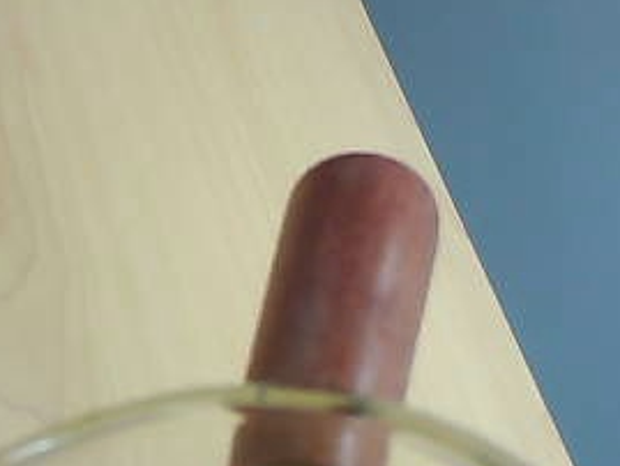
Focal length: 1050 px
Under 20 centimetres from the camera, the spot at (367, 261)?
Yes.
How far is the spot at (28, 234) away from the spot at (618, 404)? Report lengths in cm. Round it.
145 centimetres.
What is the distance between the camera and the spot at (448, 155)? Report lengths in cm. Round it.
215 centimetres.
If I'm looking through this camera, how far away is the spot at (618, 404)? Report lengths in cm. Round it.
173 centimetres.
